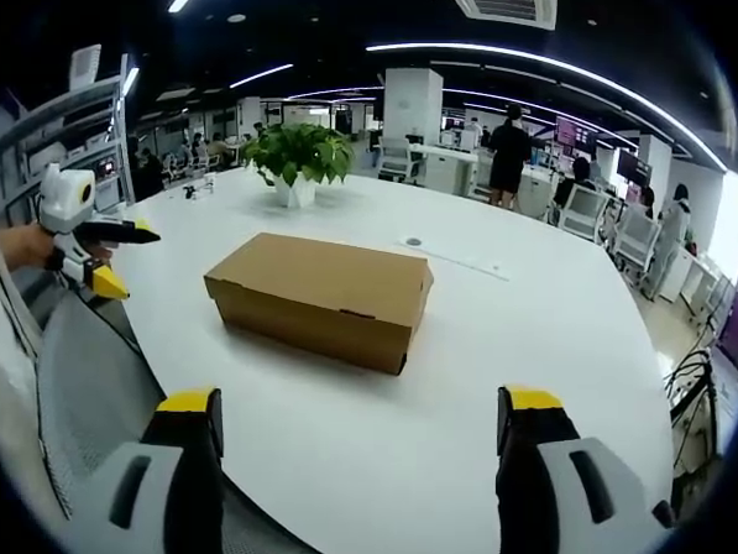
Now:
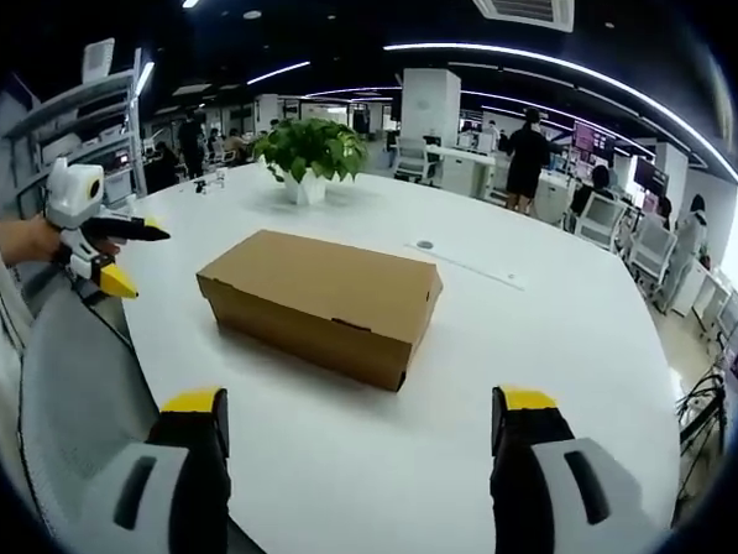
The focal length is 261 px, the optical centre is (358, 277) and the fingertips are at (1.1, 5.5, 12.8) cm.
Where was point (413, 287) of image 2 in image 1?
[407, 280]
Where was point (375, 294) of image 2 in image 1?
[374, 287]
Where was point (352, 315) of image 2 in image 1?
[356, 306]
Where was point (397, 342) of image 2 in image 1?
[400, 328]
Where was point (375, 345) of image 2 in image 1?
[378, 332]
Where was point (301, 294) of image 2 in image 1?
[307, 290]
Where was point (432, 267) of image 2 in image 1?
[423, 262]
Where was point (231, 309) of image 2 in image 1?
[238, 308]
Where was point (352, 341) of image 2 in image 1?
[357, 330]
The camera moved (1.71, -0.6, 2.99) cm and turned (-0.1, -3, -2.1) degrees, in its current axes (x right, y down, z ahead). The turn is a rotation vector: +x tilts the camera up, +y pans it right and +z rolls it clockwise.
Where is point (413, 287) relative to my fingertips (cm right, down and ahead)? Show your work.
Same point in image 1: (407, 280)
Lens distortion: small
Without the rotation = (407, 280) rotated by (0.1, 3, 2.1) degrees = (421, 282)
Disparity in x = 421 - 413 = 8 px, too small to triangulate
Depth ≈ 29.7 cm
Right of the camera ≈ 6.4 cm
Down from the camera ≈ 1.2 cm
From the fingertips = (right, down, depth) - fingertips = (6.4, 1.2, 29.7) - (1.1, 5.5, 12.8) = (5.3, -4.3, 16.9) cm
Would closing now pinch that exact spot? no
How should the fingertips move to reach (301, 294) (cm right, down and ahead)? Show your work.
Same point in image 1: (307, 290)
Lens distortion: small
Without the rotation = (307, 290) rotated by (0.1, 3, 2.1) degrees = (321, 288)
Disparity in x = 321 - 301 = 20 px
Pixels from centre = 321 - 358 = -37 px
Depth = (focal length * move right - pixels from centre * move ahead) / disparity = (261 * 1.71 - (-37) * 2.99) / 20 = (446.31 - (-110.63)) / 20 = 556.94 / 20 = 27.8 cm
Right of the camera = (x - centre x) * depth / focal length = (301 - 358) * 27.8 / 261 = -6.1 cm
Down from the camera = (y - centre y) * depth / focal length = (294 - 277) * 27.8 / 261 = 1.8 cm
From the fingertips = (right, down, depth) - fingertips = (-6.1, 1.8, 27.8) - (1.1, 5.5, 12.8) = (-7.2, -3.7, 15.0) cm
Would closing now pinch that exact spot? no
